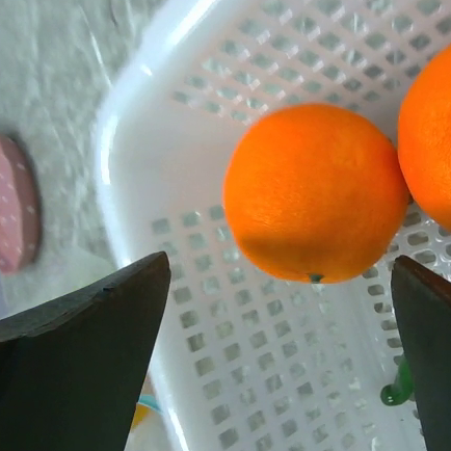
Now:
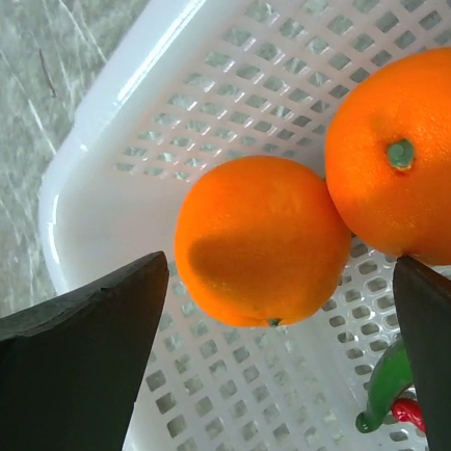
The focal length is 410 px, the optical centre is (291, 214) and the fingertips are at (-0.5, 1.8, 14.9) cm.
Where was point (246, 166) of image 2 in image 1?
[307, 116]
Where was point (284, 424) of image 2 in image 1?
[308, 383]
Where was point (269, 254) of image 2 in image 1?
[321, 209]
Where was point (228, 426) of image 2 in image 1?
[253, 375]
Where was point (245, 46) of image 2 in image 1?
out of view
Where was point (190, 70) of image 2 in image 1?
out of view
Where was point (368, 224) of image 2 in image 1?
[438, 198]
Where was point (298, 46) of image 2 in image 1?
out of view
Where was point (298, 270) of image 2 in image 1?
[350, 228]
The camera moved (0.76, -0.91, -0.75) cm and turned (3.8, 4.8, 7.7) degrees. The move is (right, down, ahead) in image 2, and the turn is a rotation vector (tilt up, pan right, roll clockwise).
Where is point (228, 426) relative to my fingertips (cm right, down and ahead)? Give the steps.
Same point in image 1: (253, 375)
Lens distortion: small, but the parallax is too slight for a reliable depth
Estimated depth ~ 18.1 cm
Right of the camera = (x - centre x) * depth / focal length = (228 - 291) * 18.1 / 410 = -2.8 cm
Down from the camera = (y - centre y) * depth / focal length = (426 - 214) * 18.1 / 410 = 9.4 cm
From the fingertips = (right, down, depth) - fingertips = (-2.8, 9.4, 18.1) - (-0.5, 1.8, 14.9) = (-2.3, 7.6, 3.2) cm
Is that point where the fingertips would close? no
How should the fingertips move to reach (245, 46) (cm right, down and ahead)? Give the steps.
Same point in image 1: out of view, so can't triangulate
Estimated depth ~ 13.5 cm
Right of the camera = (x - centre x) * depth / focal length = (245 - 291) * 13.5 / 410 = -1.5 cm
Down from the camera = (y - centre y) * depth / focal length = (46 - 214) * 13.5 / 410 = -5.5 cm
From the fingertips = (right, down, depth) - fingertips = (-1.5, -5.5, 13.5) - (-0.5, 1.8, 14.9) = (-1.0, -7.3, -1.4) cm
Is that point where the fingertips would close? no
